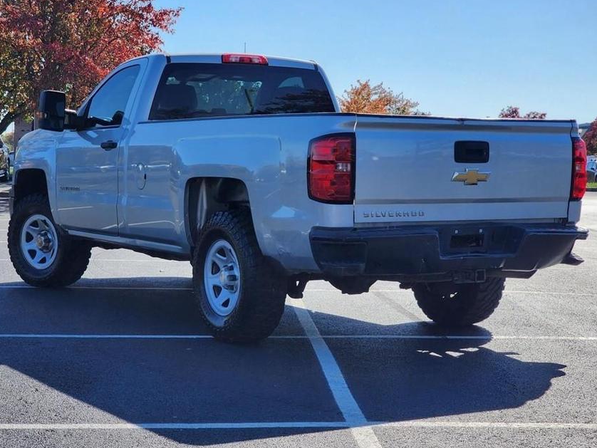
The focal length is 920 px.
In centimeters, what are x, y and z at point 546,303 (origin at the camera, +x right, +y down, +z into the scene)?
(240, 77, 896)

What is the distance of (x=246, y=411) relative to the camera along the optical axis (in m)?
4.99

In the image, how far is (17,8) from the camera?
1000 inches

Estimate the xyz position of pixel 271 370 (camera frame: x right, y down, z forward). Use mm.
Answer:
(-177, 940, 5947)

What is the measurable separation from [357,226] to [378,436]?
159 cm

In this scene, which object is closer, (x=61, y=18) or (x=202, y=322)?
(x=202, y=322)

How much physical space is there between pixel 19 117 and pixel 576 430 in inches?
2102

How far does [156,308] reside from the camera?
827 centimetres

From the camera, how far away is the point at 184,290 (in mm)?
9390

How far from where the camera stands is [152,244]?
768cm

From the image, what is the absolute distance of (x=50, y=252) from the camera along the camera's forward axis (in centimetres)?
939

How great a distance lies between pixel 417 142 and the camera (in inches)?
232

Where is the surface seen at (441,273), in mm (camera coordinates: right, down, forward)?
(936, 322, 6046)

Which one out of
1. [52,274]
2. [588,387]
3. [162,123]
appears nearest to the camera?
[588,387]

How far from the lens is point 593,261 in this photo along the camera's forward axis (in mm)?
12820

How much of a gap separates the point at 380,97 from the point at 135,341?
154ft

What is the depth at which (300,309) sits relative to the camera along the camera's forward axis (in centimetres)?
843

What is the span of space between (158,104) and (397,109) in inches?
1920

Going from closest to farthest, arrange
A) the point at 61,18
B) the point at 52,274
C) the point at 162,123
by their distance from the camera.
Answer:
the point at 162,123 < the point at 52,274 < the point at 61,18

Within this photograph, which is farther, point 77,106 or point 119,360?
point 77,106

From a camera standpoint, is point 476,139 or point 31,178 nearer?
point 476,139

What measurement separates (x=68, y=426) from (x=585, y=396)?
9.62 feet

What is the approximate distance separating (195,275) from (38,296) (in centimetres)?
239
